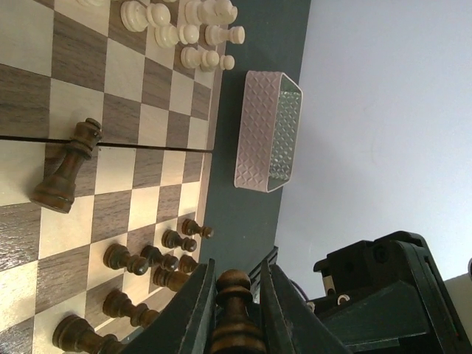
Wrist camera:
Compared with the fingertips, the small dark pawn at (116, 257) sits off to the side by 0.077 metres to the left.
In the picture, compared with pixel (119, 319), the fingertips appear higher.
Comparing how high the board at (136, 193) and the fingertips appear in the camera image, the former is higher.
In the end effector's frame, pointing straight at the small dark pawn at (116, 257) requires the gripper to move down.
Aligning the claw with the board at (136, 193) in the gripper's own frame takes 0.071 metres to the left and 0.024 metres down.
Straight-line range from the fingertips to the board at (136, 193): 0.127 metres.
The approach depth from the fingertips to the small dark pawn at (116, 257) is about 0.068 metres.
